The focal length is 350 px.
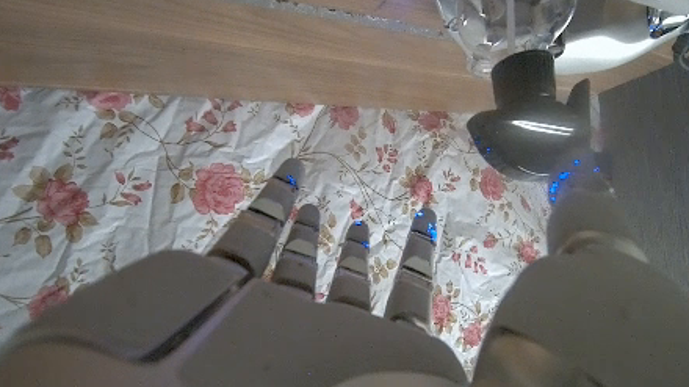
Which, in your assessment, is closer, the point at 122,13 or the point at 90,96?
the point at 122,13

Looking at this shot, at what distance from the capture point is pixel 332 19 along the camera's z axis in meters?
0.439

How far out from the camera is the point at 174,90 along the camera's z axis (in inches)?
22.73

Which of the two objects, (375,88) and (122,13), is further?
(375,88)

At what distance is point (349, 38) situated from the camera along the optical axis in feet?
1.580

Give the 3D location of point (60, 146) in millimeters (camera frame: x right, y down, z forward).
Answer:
(-379, -56, 541)

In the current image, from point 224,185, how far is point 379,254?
0.296 metres

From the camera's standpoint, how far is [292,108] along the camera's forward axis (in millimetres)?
670

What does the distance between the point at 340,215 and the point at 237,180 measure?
18.4 cm

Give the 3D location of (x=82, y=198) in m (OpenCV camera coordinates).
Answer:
(-0.354, 0.009, 0.539)

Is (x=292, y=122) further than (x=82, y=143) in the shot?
Yes

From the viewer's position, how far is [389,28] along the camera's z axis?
18.42 inches

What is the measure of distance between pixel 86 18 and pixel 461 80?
538 mm

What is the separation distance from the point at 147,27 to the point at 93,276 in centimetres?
31.9

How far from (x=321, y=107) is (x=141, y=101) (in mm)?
284

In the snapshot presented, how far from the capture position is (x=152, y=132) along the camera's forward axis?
58.4 centimetres

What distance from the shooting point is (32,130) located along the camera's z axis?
1.747ft

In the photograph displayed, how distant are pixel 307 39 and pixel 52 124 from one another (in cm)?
36.3

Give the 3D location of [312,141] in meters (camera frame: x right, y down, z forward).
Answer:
(-0.055, -0.087, 0.679)

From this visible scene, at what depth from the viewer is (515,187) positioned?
32.67 inches

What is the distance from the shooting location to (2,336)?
19.28 inches

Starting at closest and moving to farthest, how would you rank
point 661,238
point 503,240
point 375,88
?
point 375,88
point 503,240
point 661,238

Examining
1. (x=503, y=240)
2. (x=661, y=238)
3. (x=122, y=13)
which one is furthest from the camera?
(x=661, y=238)
